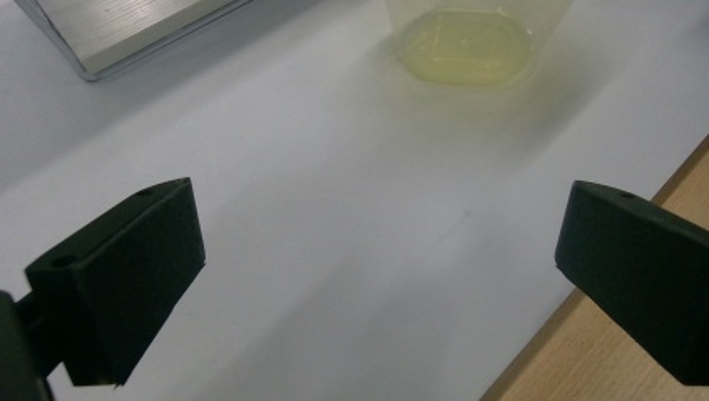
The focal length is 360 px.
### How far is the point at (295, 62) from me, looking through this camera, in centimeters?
20.8 centimeters.

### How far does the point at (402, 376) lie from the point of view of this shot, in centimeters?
11.8 centimeters.

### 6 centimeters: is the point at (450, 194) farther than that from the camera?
Yep.

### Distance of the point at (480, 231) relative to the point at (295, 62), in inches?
5.5 inches.

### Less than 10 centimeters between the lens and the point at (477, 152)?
Nope.

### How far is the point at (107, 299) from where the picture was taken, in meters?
0.062 meters.

